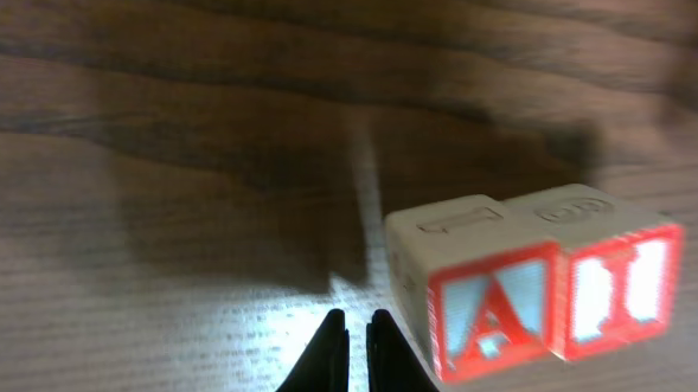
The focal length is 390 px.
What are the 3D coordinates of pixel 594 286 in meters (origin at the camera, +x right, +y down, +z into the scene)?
(0.053, 0.019, 0.082)

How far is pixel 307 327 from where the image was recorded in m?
0.106

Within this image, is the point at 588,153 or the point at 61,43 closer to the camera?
the point at 61,43

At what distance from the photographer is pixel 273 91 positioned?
0.280ft

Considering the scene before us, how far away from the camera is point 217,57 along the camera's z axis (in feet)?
0.266

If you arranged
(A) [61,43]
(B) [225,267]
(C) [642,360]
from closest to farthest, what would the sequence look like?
(A) [61,43], (B) [225,267], (C) [642,360]

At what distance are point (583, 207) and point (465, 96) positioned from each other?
4.0cm

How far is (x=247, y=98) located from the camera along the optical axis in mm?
85

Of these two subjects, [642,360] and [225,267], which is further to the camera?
[642,360]

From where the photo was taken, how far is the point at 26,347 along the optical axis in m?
0.092

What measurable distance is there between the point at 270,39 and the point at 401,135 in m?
0.037

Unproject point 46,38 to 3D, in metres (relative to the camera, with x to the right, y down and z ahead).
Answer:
(-0.058, -0.030, 0.074)

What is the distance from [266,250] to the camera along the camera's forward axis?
9.7cm

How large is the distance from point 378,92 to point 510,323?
5.9cm

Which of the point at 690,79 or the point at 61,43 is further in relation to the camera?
the point at 690,79

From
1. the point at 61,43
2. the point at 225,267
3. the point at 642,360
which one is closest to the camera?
the point at 61,43

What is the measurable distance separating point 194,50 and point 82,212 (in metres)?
0.044

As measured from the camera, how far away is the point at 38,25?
7.3 cm

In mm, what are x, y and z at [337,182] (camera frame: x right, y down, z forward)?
(-3, -3, 95)

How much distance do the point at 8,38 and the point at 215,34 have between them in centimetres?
3.7

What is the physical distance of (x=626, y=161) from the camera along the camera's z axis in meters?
0.111

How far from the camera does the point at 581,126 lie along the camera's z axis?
0.341 ft

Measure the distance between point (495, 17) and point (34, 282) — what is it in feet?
0.404
